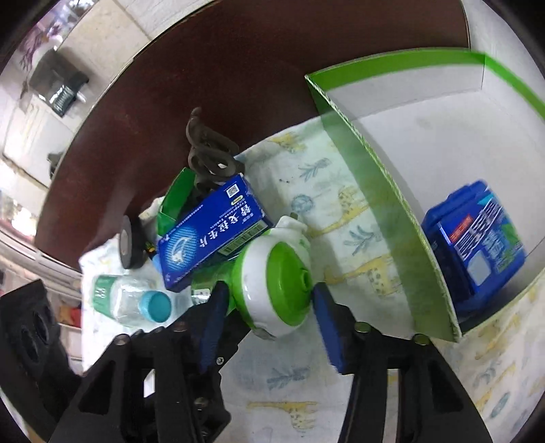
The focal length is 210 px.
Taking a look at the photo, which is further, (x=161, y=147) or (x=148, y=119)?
(x=161, y=147)

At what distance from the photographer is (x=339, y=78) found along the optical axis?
0.141 meters

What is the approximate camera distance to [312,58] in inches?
5.16

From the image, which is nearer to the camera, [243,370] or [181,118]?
[243,370]

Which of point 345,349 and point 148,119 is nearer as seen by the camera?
point 345,349

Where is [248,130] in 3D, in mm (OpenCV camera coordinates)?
(-22, -101, 188)

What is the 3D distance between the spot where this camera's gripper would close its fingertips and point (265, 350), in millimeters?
51

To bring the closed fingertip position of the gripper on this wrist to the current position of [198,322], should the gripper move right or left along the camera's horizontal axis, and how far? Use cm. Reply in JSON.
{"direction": "left", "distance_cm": 3.1}

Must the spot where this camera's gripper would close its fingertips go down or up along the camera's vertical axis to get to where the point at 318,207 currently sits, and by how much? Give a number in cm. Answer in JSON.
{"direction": "up", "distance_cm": 5.7}

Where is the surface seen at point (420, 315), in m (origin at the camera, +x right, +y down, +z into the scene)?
(0.085, 0.047, 0.092)

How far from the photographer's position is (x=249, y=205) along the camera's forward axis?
151 millimetres

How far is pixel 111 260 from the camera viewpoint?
0.290 meters

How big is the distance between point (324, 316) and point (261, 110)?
17.7 cm

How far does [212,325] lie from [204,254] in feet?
0.256

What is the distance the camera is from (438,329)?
0.066 m

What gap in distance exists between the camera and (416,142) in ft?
0.479

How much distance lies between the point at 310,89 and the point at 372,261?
150mm

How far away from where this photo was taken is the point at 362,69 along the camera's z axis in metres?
0.132

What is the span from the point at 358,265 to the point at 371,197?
48 mm

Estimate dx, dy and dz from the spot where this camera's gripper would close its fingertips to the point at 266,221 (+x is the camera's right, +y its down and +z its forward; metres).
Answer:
(-0.004, -0.045, 0.017)

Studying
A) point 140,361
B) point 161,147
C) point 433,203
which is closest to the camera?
point 140,361

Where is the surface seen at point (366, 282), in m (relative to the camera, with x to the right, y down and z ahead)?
(0.064, 0.033, 0.129)

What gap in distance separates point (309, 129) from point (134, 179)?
20.4 cm

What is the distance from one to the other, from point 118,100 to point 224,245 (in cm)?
16.8

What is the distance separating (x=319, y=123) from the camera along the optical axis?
18.8cm

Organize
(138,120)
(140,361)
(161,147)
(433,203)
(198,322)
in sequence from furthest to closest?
1. (161,147)
2. (138,120)
3. (433,203)
4. (198,322)
5. (140,361)

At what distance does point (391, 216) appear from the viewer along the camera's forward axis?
0.101 meters
